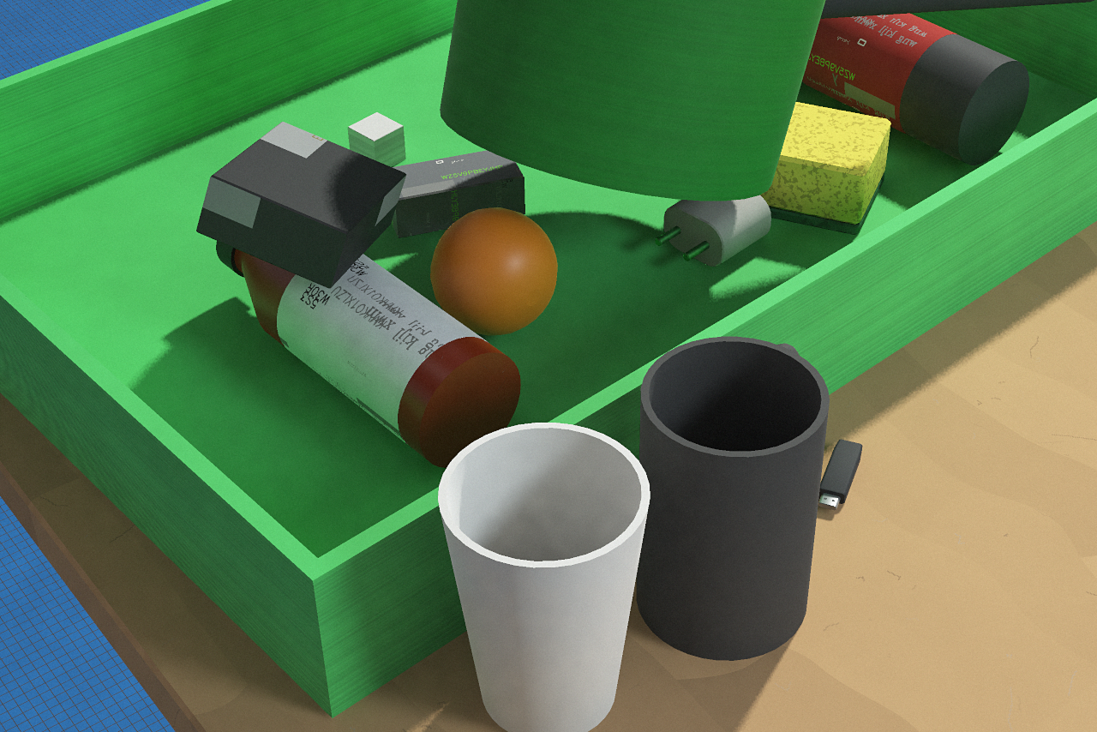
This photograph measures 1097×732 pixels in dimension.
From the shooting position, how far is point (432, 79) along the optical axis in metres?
1.046

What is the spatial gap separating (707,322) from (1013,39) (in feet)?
1.044

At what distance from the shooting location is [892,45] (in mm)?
958

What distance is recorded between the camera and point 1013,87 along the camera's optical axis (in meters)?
0.949

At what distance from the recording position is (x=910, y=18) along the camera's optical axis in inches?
38.20

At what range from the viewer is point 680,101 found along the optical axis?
0.770 metres

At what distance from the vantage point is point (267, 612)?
67.8 cm

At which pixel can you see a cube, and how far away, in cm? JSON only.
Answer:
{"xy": [378, 139], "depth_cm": 95.4}

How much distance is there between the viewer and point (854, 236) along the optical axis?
35.95 inches

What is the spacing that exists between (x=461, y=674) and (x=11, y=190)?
410mm

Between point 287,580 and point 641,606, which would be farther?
point 641,606

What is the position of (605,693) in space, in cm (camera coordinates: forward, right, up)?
(66.0, 2.1, -12.2)

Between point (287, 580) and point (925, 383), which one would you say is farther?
point (925, 383)

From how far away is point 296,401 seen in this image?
0.817 metres

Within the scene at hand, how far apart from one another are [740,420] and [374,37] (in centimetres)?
45.3

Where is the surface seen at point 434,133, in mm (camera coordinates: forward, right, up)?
(998, -65, 132)

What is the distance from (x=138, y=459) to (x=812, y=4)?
356 mm

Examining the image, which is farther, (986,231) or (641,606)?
(986,231)
